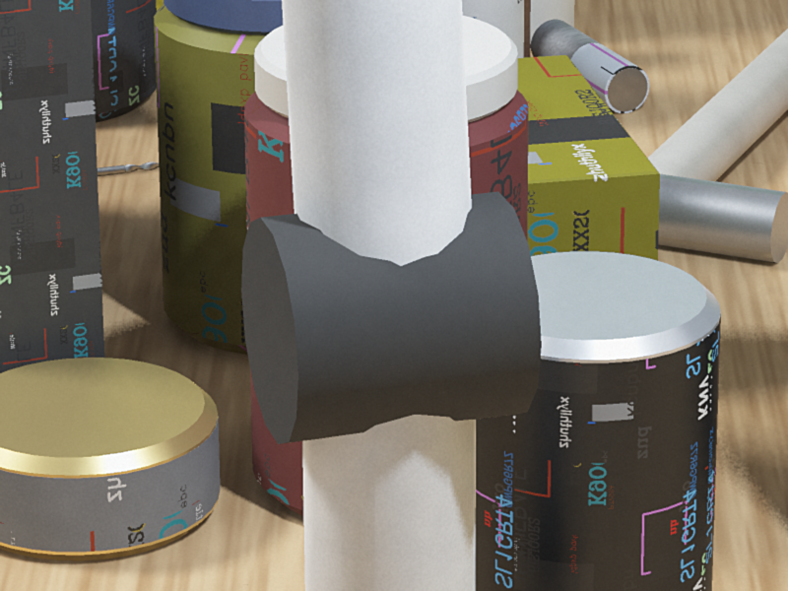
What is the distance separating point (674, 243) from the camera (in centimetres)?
130.8

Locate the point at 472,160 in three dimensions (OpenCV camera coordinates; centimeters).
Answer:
(2.3, -4.1, 104.9)

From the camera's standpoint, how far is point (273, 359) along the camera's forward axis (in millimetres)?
871

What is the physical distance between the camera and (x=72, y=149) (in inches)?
44.14

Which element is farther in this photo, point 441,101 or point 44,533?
point 44,533

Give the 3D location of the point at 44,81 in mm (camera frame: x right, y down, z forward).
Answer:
(-111, -68, 1110)

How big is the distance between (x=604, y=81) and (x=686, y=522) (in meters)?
0.492

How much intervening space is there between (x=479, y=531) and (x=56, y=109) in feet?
0.725

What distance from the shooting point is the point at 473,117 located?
3.441 ft

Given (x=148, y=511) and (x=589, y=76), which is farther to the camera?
(x=589, y=76)

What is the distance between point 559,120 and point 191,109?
0.427 feet

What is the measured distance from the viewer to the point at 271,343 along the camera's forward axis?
871mm

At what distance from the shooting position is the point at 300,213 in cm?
86.5

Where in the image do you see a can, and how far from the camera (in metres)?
(103, 458), 1.063 metres

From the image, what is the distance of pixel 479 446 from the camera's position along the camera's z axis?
38.56 inches

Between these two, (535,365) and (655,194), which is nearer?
(535,365)

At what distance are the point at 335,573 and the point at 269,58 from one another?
22.5 cm

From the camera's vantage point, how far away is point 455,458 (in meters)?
0.880
